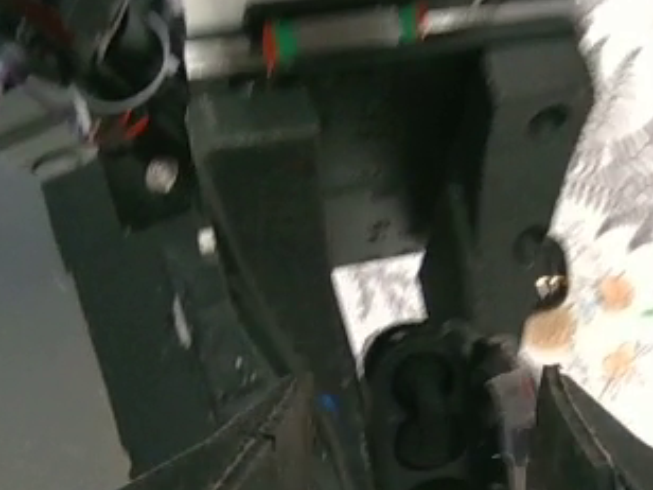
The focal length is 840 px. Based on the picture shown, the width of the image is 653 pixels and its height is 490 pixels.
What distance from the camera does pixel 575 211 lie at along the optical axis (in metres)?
0.448

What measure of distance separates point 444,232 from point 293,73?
0.062m

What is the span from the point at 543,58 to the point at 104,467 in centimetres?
40.3

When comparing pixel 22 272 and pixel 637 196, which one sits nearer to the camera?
pixel 637 196

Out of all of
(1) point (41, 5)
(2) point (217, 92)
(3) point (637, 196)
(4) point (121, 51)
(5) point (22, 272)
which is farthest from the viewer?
(5) point (22, 272)

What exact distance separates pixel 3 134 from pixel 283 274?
0.440 m

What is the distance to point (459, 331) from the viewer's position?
18.1cm

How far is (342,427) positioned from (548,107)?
3.29 inches

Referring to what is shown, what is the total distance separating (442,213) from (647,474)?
110 mm

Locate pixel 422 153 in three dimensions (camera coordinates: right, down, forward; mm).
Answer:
(21, -20, 183)

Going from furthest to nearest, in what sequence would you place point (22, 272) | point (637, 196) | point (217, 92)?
point (22, 272) → point (637, 196) → point (217, 92)

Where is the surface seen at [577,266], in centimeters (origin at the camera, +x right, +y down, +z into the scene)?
(13.6, 1.1, 44.0)

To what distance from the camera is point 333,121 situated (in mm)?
166

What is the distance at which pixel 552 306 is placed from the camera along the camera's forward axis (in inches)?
16.88

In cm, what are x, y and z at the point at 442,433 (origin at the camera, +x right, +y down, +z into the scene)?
(2.6, 4.2, 18.2)

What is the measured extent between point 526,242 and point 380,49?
56 millimetres

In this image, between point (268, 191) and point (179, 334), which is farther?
point (179, 334)

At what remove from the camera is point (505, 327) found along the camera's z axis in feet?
0.616

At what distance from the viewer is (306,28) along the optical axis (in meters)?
0.154

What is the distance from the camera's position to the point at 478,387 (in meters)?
0.177

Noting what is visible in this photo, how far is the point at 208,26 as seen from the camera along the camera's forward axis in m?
0.157

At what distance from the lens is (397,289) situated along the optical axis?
0.463 meters

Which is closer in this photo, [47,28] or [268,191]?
[268,191]
